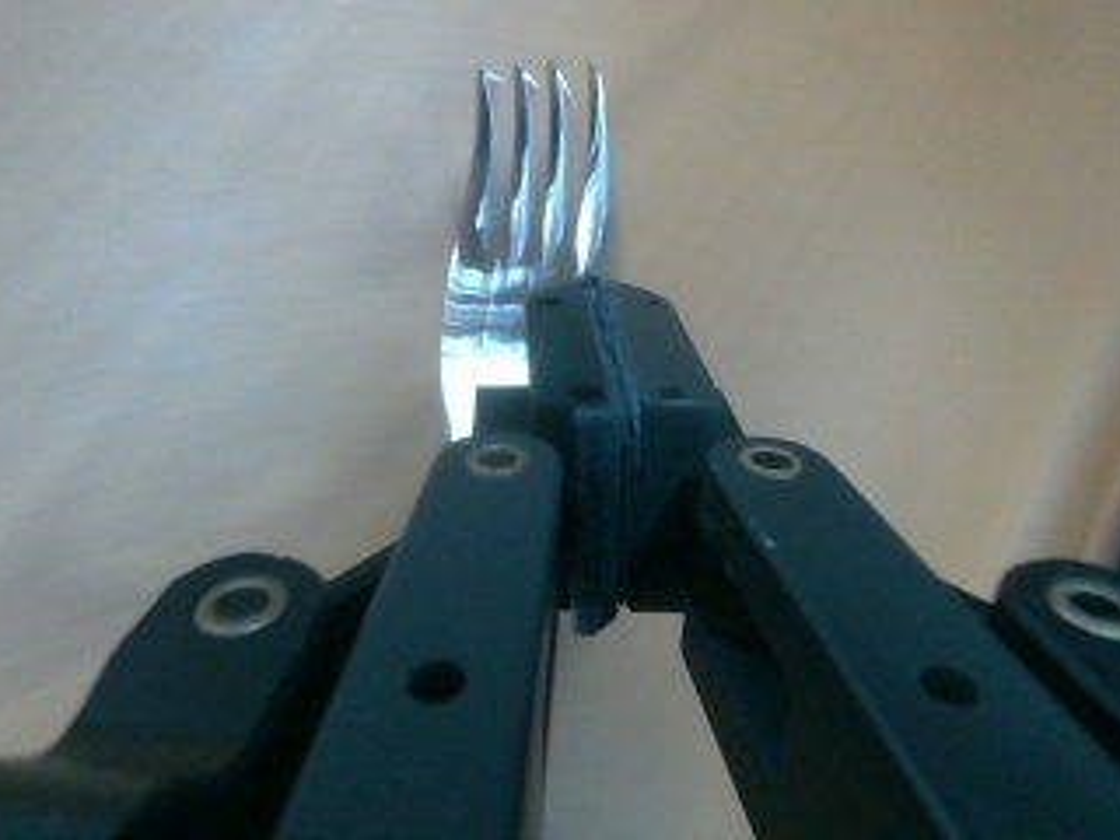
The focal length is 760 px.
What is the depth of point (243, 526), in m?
0.110
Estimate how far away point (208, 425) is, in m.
0.110
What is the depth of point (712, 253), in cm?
14.1
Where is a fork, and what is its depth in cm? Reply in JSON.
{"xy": [526, 257], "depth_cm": 12.1}
